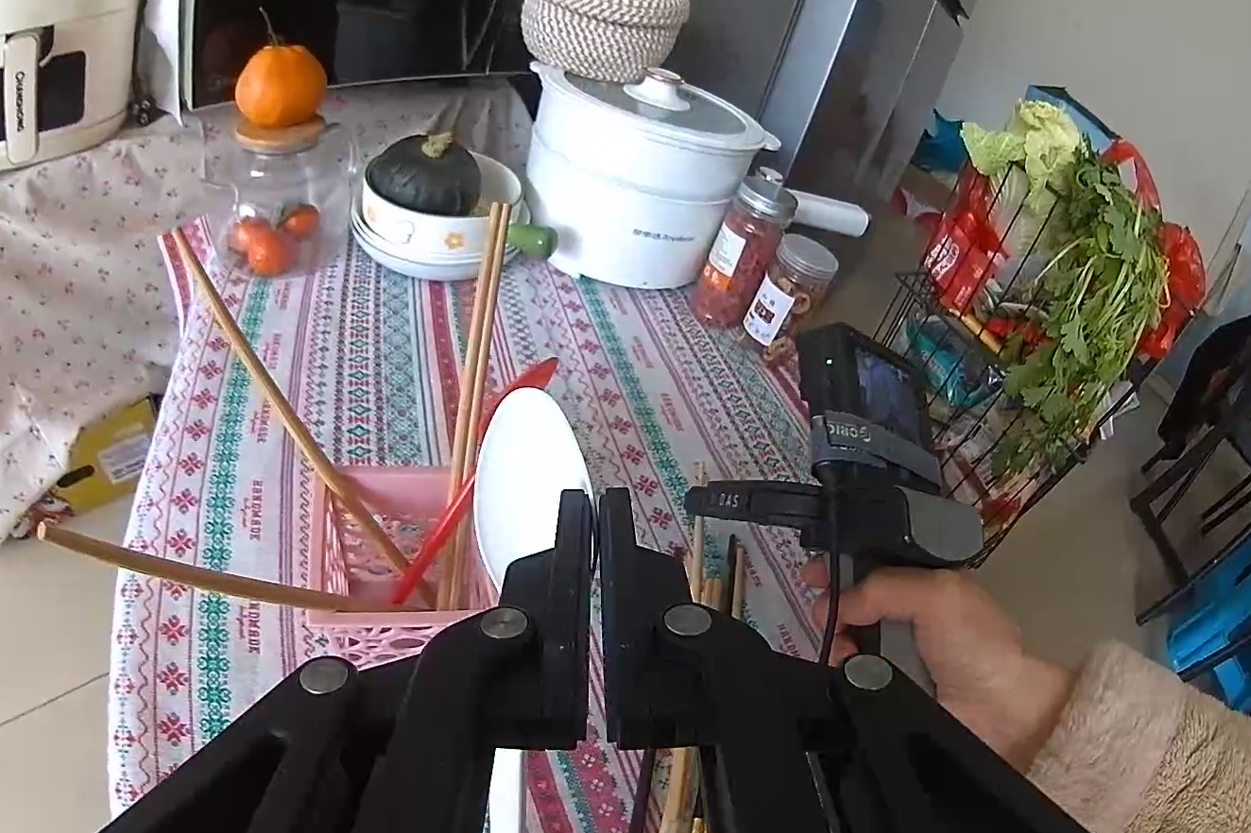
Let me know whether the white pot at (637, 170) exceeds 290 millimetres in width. no
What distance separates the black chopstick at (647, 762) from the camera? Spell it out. two hundred forty-eight millimetres
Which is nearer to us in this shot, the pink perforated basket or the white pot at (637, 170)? the pink perforated basket
